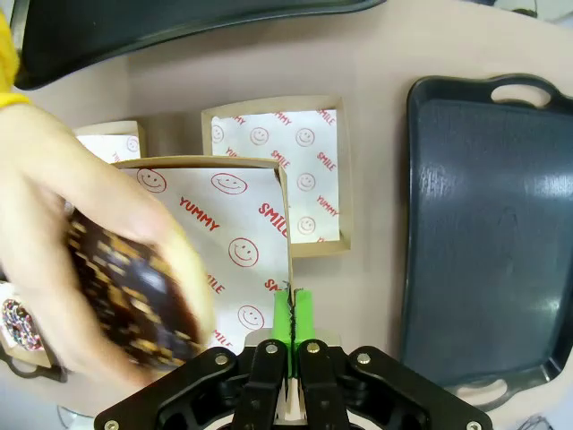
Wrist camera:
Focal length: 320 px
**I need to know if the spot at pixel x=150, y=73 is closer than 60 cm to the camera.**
Yes

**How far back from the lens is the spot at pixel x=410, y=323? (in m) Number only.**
0.340

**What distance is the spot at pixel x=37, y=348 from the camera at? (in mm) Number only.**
372

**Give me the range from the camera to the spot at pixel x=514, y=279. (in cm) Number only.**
31.9

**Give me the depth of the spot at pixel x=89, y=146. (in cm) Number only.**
32.8

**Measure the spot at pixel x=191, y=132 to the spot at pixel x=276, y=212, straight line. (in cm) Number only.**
21.1

